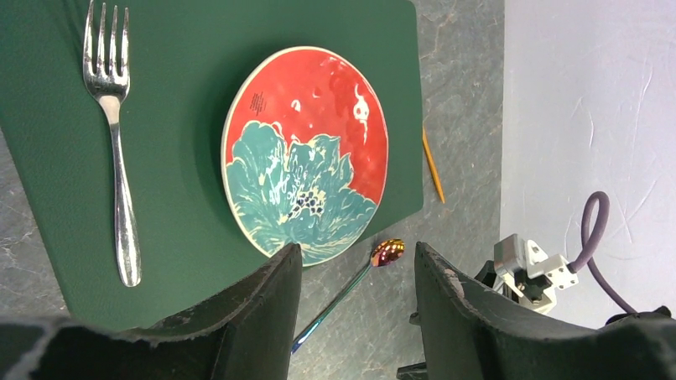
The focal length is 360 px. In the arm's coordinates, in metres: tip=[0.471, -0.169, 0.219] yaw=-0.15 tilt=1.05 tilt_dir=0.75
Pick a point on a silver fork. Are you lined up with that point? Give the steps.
Silver fork: at (107, 80)
Spot straight below the gripper: (168, 202)
Gap right in the picture ≈ -0.036 m
Gap up in the picture ≈ 0.088 m
Picture right, in the arm's axes = (cos(yaw), sin(yaw)) = (cos(-0.15), sin(-0.15)) = (0.989, -0.149)
Picture up, in the arm's axes = (-sin(yaw), cos(yaw)) = (0.149, 0.989)
Move = gap right × picture right + gap up × picture up = -0.036 × (0.989, -0.149) + 0.088 × (0.149, 0.989) = (-0.022, 0.092) m
Goal = tip + move = (0.471, -0.169) + (-0.022, 0.092) = (0.449, -0.077) m
Length of the move = √((-0.022)² + 0.092²) = 0.095 m
Lined up (within 0.02 m)? 0.095 ≥ 0.02, so no
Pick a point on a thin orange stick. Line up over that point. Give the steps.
Thin orange stick: at (428, 154)
Spot straight below the gripper: (168, 202)
Gap right in the picture ≈ 0.387 m
Gap up in the picture ≈ 0.033 m
Picture right, in the arm's axes = (cos(yaw), sin(yaw)) = (cos(-0.15), sin(-0.15)) = (0.989, -0.149)
Picture up, in the arm's axes = (-sin(yaw), cos(yaw)) = (0.149, 0.989)
Move = gap right × picture right + gap up × picture up = 0.387 × (0.989, -0.149) + 0.033 × (0.149, 0.989) = (0.388, -0.025) m
Goal = tip + move = (0.471, -0.169) + (0.388, -0.025) = (0.859, -0.194) m
Length of the move = √(0.388² + (-0.025)²) = 0.389 m
Lined up before moving (within 0.02 m)? 0.389 ≥ 0.02, so no
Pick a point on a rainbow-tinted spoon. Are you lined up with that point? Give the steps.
Rainbow-tinted spoon: at (388, 251)
Spot straight below the gripper: (168, 202)
Gap right in the picture ≈ 0.278 m
Gap up in the picture ≈ -0.098 m
Picture right, in the arm's axes = (cos(yaw), sin(yaw)) = (cos(-0.15), sin(-0.15)) = (0.989, -0.149)
Picture up, in the arm's axes = (-sin(yaw), cos(yaw)) = (0.149, 0.989)
Move = gap right × picture right + gap up × picture up = 0.278 × (0.989, -0.149) + (-0.098) × (0.149, 0.989) = (0.260, -0.138) m
Goal = tip + move = (0.471, -0.169) + (0.260, -0.138) = (0.731, -0.307) m
Length of the move = √(0.260² + (-0.138)²) = 0.294 m
Lined up (within 0.02 m)? 0.294 ≥ 0.02, so no
